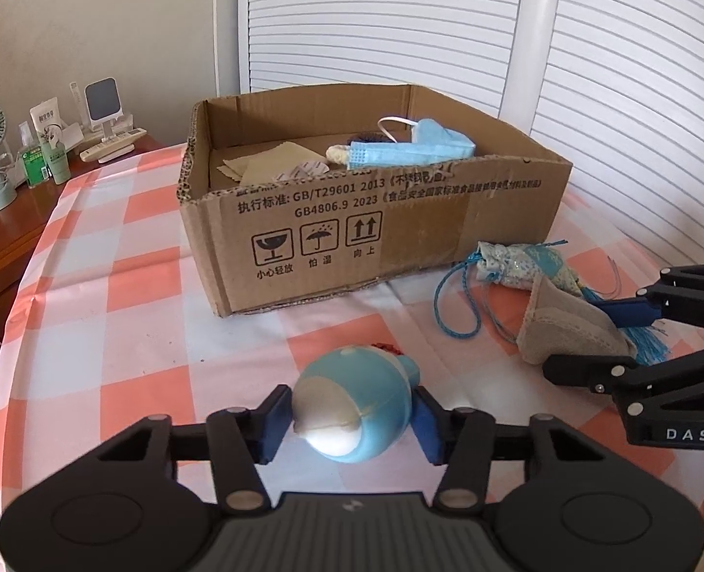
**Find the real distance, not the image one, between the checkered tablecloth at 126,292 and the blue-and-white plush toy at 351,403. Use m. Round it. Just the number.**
0.18

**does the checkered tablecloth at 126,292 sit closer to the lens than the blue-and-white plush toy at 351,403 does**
Nope

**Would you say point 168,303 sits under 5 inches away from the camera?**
Nope

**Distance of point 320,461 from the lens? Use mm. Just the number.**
143

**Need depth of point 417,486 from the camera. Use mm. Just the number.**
134

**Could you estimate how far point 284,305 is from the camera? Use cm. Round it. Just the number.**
20

